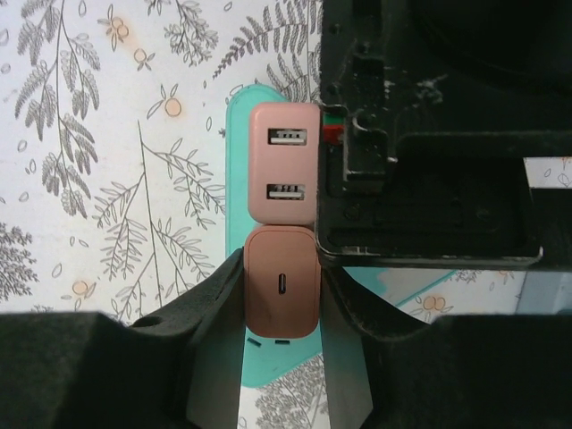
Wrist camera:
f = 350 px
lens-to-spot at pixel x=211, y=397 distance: 7.7 centimeters.
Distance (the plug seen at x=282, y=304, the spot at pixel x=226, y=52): 13.0 centimeters.
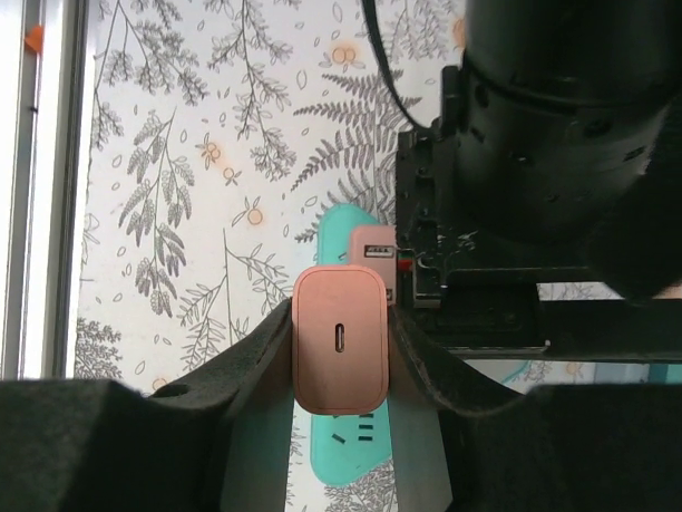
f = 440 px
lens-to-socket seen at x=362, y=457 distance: 23.1 centimeters.
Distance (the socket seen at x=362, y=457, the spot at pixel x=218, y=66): 22.6 centimeters.
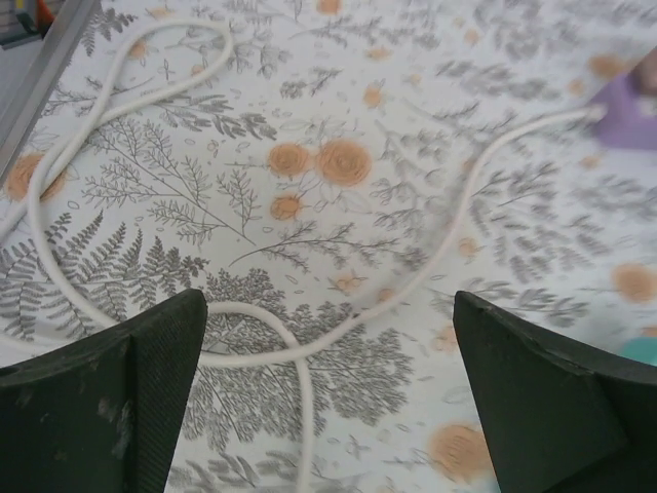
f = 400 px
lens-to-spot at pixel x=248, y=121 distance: 30.7 centimeters.
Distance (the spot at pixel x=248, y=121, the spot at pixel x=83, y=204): 13.1 centimeters.
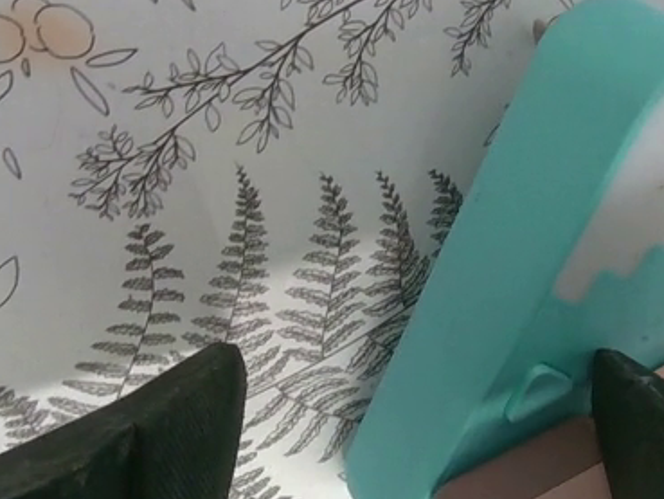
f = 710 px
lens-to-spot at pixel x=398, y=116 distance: 15.3 centimeters.
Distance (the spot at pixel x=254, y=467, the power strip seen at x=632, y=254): 10.5 centimeters.
